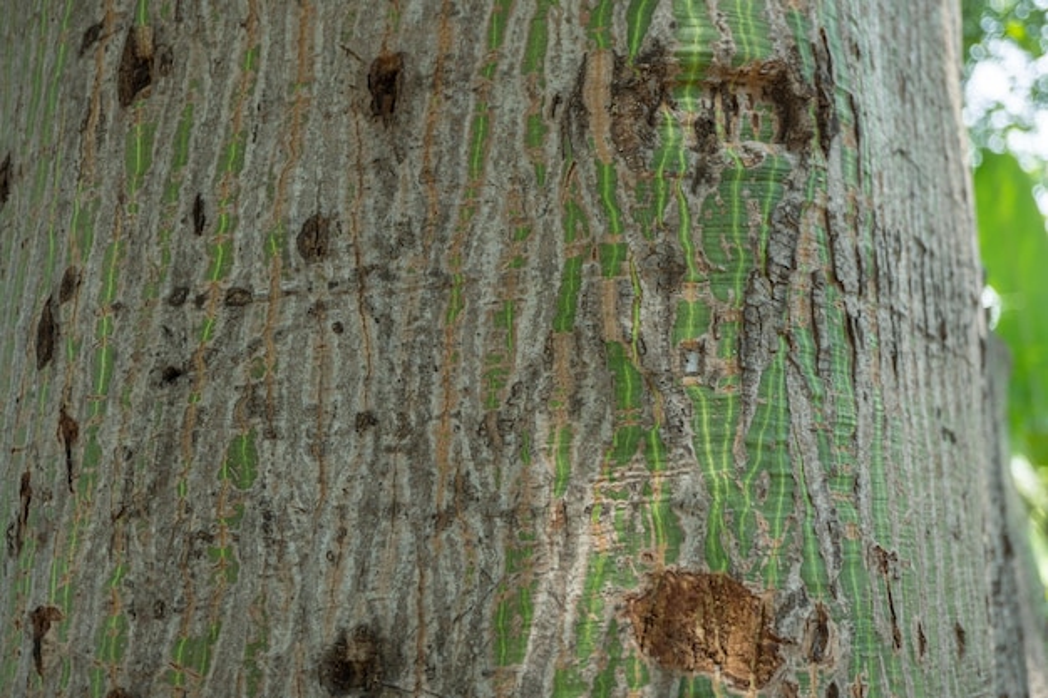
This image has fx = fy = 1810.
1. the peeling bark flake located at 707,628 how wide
4.8 cm
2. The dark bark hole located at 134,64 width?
1.6 cm
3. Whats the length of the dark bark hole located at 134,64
4.2 cm
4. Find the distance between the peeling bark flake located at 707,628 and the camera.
83.9 cm
